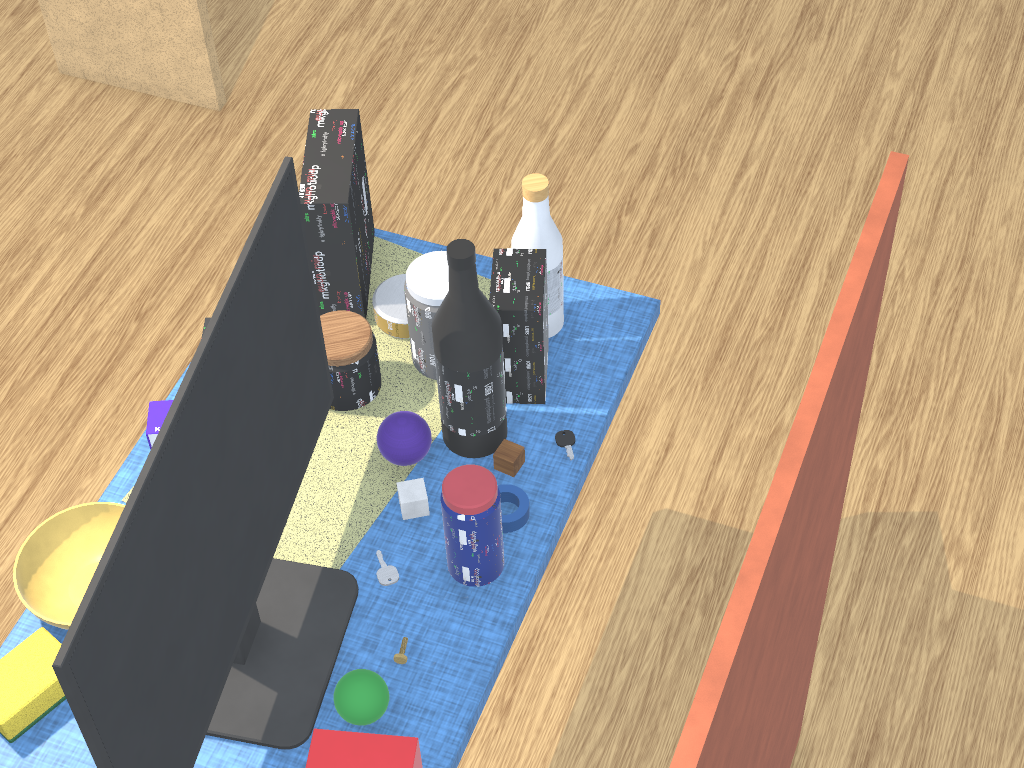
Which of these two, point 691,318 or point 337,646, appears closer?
point 337,646

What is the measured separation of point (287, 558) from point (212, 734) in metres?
0.228

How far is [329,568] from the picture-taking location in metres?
1.879

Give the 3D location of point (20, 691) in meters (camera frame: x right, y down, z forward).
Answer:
(-0.501, 0.313, 1.755)

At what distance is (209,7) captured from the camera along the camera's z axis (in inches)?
161.94

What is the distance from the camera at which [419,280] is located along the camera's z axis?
6.467ft

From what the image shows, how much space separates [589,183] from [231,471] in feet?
7.015

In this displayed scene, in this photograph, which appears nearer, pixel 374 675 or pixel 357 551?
pixel 374 675

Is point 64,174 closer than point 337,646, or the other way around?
point 337,646

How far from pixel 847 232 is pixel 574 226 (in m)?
0.562

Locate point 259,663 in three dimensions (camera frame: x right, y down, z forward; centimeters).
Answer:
(-26.4, 29.3, 180.3)

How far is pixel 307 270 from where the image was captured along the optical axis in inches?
70.19

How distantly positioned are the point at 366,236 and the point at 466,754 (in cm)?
102.4

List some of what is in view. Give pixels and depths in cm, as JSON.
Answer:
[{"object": "ball", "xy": [404, 438], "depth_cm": 193.5}]

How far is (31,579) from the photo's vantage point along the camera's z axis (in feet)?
6.117

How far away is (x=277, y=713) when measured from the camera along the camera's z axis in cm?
176.3

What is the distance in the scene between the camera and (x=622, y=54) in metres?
3.947

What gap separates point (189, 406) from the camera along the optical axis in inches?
59.02
